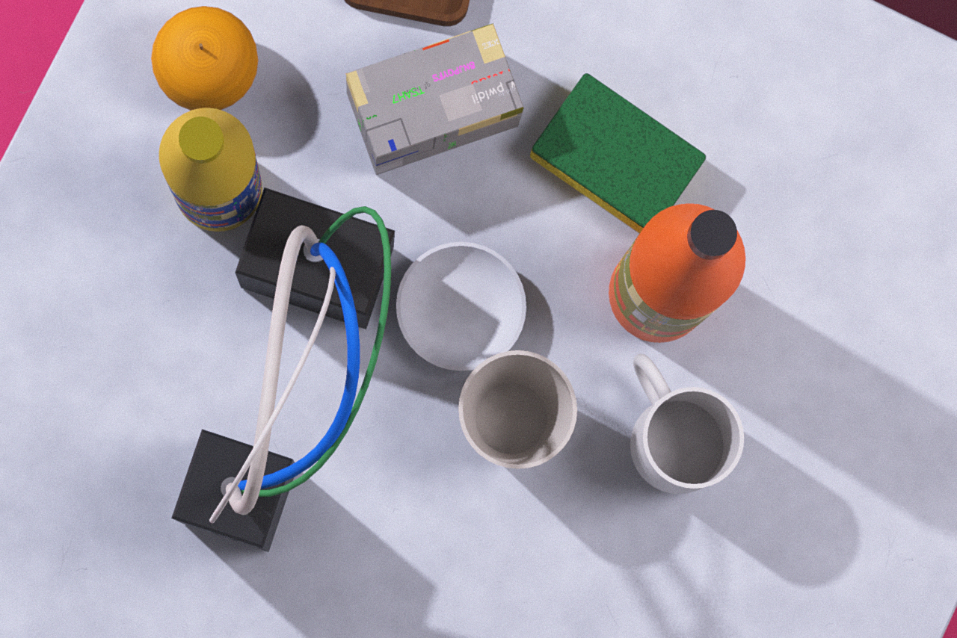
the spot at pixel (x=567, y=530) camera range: 1.9 meters
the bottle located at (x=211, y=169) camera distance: 1.7 meters
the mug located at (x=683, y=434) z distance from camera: 1.9 meters
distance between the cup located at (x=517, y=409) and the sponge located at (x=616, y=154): 0.2 meters
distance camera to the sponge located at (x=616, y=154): 1.9 meters
